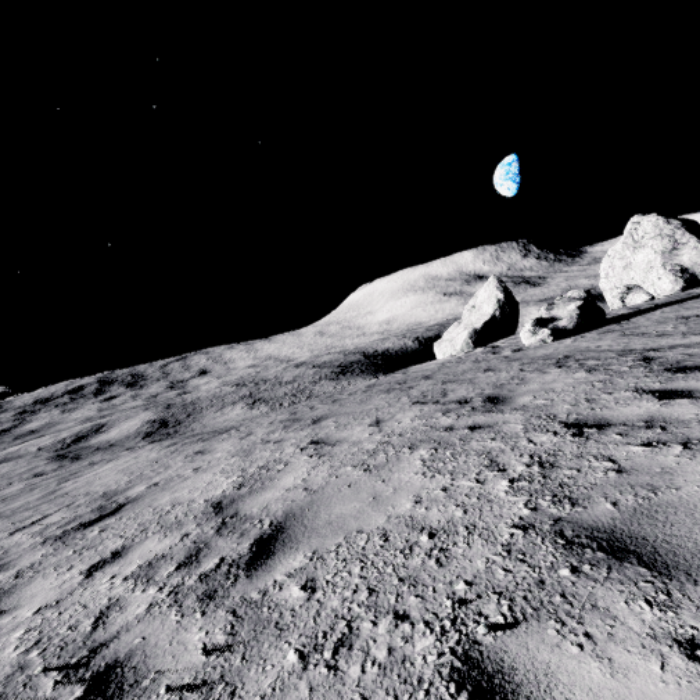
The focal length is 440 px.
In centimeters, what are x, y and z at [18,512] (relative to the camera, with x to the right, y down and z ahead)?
(-654, 318, 917)

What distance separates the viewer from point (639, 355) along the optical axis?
708cm

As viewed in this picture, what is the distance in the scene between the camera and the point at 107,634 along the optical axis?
300cm

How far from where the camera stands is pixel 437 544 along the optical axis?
287 cm

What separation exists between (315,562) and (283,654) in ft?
2.80

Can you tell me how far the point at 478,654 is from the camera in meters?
1.90

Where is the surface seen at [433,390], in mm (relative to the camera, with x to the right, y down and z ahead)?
(1772, 836, 9460)

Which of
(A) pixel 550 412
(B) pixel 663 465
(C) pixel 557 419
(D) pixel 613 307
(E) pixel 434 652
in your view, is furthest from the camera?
(D) pixel 613 307

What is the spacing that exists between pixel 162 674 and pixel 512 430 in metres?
3.72

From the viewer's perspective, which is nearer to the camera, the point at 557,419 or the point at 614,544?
the point at 614,544

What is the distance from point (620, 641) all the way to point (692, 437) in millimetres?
2253

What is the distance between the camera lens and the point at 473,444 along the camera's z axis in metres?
4.74

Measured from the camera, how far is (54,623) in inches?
135

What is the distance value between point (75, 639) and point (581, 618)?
3.06 m

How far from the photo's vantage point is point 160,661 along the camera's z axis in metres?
2.51

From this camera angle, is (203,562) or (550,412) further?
(550,412)

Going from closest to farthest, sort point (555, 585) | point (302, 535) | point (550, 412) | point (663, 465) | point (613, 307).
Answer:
point (555, 585) → point (663, 465) → point (302, 535) → point (550, 412) → point (613, 307)

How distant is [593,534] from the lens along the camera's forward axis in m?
2.47

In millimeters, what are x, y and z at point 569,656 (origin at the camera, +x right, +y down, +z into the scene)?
(830, 1153, 1751)

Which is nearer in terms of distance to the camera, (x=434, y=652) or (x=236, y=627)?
(x=434, y=652)

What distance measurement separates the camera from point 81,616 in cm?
340

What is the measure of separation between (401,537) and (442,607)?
2.83 ft

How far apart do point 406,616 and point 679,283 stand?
2965cm
